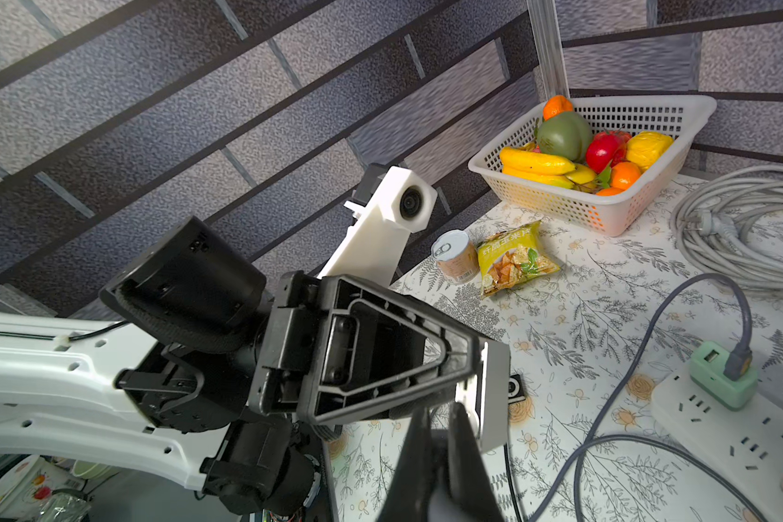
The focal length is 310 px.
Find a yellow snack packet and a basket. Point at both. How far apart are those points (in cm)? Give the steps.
Yellow snack packet: pixel (513, 261), depth ≈ 51.1 cm
Basket: pixel (675, 116), depth ≈ 52.9 cm
Offset across the image ≈ 36.0 cm
Depth offset = 52.9 − 51.1 = 1.8 cm
Total distance = √(offset across the image² + depth offset²) = √(36.0² + 1.8²) = 36.0 cm
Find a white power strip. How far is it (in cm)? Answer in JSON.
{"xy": [750, 443], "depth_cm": 26.5}
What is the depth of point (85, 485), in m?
0.58
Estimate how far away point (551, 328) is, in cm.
44.7
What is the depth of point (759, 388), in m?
0.31
